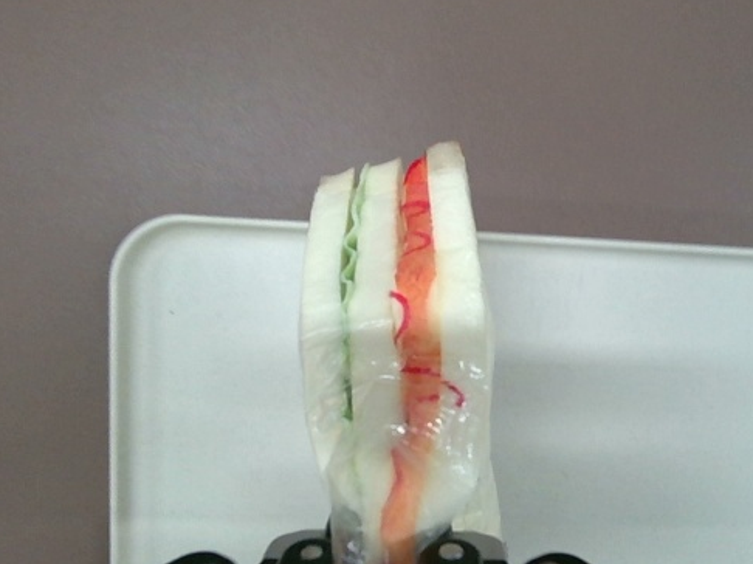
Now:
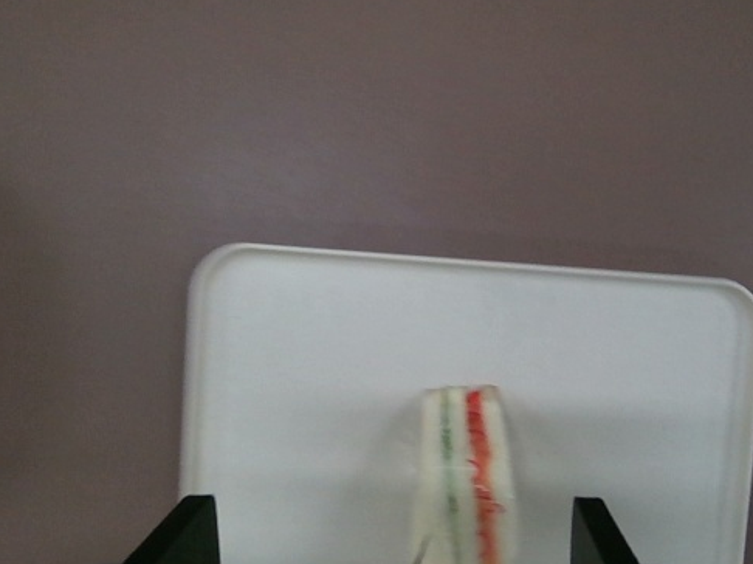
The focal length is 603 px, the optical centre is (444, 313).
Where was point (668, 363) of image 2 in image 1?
[726, 357]
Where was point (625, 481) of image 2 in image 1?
[672, 504]
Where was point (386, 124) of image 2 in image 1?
[361, 54]
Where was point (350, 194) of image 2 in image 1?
[317, 148]
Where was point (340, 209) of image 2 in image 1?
[303, 169]
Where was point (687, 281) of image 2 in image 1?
[751, 252]
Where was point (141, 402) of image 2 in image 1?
[57, 423]
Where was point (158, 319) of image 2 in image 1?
[73, 317]
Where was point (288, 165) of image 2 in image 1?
[234, 111]
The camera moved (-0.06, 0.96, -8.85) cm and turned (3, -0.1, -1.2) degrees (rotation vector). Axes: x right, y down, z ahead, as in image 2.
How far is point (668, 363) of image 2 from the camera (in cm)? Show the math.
In image 1: (726, 357)
Lens distortion: small
Corrected for the turn = (726, 357) rotated by (-3, 0.1, 1.2) degrees = (728, 395)
Disparity in x = 728 - 668 = 60 px
Pixels from centre = 728 - 444 = 284 px
Depth = (focal length * move right - pixels from centre * move ahead) / disparity = (603 * (-0.06) - 284 * (-8.85)) / 60 = (-36.18 - (-2513.4)) / 60 = 2477.22 / 60 = 41.3 cm
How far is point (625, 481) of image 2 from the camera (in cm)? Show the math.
In image 1: (672, 504)
Lens distortion: small
Corrected for the turn = (672, 504) rotated by (-3, 0.1, 1.2) degrees = (673, 544)
Disparity in y = 544 - 481 = 63 px
Pixels from centre = 544 - 313 = 231 px
Depth = (focal length * move down - pixels from centre * move ahead) / disparity = (603 * 0.96 - 231 * (-8.85)) / 63 = (578.88 - (-2044.35)) / 63 = 2623.23 / 63 = 41.6 cm
